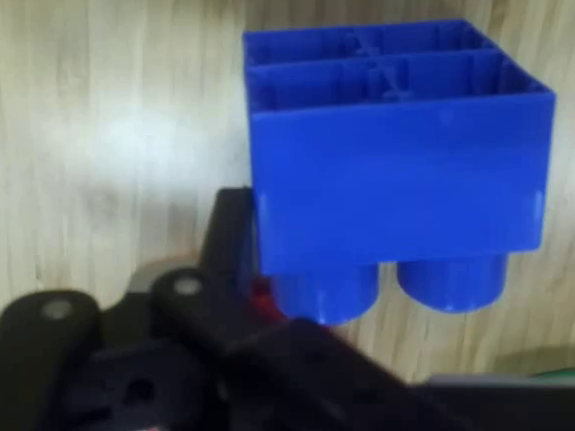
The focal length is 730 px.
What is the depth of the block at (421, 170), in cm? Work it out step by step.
Real size ≈ 5.9 cm
Edges: (253, 180), (549, 163)
Size in pixels = sqrt((549 - 253)^2 + (180 - 163)^2) = 296 px
Distance = focal length * real size / size in pixels = 730 * 5.9 / 296 = 14.6 cm
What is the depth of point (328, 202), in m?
0.144
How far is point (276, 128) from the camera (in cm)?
13.8
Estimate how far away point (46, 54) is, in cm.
19.8
